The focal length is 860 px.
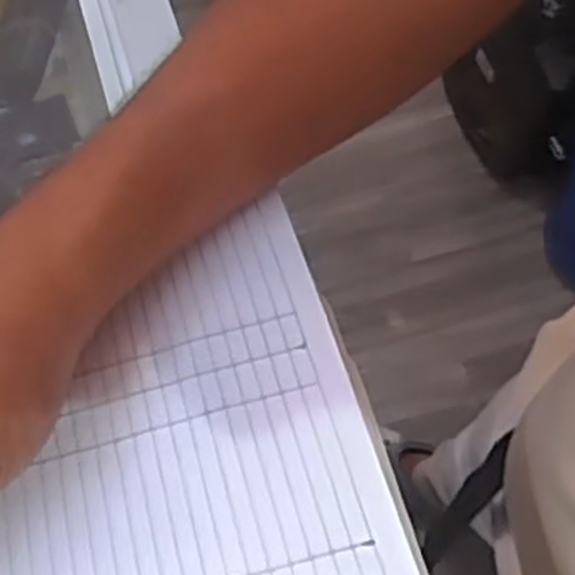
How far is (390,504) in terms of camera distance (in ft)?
0.86

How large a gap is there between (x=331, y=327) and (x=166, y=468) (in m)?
0.07

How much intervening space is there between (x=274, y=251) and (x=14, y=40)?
41.0cm

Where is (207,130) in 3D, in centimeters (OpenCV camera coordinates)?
(-2.6, -5.1, 27.3)

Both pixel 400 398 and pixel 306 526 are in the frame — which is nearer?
pixel 306 526

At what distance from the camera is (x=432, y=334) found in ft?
4.75

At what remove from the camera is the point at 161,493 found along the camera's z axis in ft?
0.87

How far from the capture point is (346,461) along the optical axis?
268 mm

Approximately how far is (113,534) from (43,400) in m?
0.05

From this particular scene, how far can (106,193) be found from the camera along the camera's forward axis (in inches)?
10.02

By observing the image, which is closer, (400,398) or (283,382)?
(283,382)

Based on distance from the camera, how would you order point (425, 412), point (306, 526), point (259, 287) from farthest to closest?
point (425, 412)
point (259, 287)
point (306, 526)

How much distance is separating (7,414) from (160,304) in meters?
0.08

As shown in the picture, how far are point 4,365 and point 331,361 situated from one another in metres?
0.11

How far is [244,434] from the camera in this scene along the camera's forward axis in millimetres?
272

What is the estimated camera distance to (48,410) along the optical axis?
0.24 m

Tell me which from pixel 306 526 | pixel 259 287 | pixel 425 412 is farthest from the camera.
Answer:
pixel 425 412

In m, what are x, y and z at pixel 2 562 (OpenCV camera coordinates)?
(-0.086, 0.082, 0.256)

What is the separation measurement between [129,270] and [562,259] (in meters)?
1.44

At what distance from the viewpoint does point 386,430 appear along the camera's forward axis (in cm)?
137.2

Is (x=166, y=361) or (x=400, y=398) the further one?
(x=400, y=398)

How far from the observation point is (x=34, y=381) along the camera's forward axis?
23.6 cm

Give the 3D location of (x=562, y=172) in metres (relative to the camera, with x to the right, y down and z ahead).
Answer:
(0.460, -0.196, 1.488)
